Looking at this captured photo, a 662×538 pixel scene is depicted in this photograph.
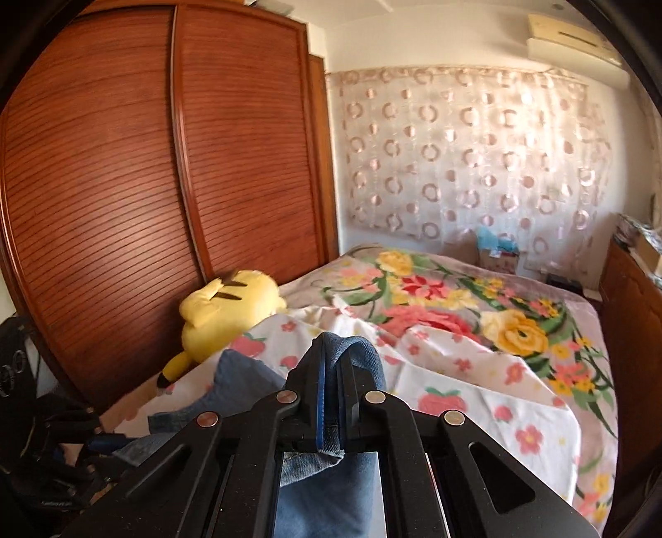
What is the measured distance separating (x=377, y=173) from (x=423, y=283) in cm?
119.6

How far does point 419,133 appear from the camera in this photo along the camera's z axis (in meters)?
1.59

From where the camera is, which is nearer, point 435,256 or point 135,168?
point 135,168

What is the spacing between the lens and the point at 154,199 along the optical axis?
635 millimetres

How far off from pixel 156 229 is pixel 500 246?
1953mm

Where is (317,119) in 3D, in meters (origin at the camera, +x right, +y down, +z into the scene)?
(-0.058, -0.805, 1.078)

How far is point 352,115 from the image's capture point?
178.8cm

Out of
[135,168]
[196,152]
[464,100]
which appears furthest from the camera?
[464,100]

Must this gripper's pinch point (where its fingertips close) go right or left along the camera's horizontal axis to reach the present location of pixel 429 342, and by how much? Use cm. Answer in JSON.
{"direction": "right", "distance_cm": 28.9}

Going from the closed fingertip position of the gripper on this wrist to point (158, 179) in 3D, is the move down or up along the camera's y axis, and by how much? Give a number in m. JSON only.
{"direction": "up", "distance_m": 0.360}

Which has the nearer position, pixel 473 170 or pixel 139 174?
pixel 139 174

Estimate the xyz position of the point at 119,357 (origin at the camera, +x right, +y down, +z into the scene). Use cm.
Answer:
(-69.8, 24.7, 61.0)

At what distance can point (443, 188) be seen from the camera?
1698 mm

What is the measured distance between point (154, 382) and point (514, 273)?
2.03 metres

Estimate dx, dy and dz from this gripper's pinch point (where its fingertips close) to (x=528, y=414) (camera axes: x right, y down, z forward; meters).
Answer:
(0.326, 0.179, 0.155)

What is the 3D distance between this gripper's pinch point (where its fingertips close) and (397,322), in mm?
838

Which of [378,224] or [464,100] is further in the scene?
[378,224]

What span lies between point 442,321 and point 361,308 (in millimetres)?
320

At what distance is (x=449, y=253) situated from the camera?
1.89 m

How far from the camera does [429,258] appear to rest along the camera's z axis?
132.3 centimetres

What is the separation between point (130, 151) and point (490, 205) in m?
2.06

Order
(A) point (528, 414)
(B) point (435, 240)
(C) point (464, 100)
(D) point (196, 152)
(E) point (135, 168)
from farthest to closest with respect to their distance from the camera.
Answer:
(B) point (435, 240)
(C) point (464, 100)
(D) point (196, 152)
(E) point (135, 168)
(A) point (528, 414)

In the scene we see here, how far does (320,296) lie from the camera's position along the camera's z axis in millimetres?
1037

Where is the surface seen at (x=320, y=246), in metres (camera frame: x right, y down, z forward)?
(-0.052, -0.194, 1.360)

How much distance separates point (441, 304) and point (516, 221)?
114.7cm

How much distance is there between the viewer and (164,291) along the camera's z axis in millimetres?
734

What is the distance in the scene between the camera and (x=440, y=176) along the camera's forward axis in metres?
1.66
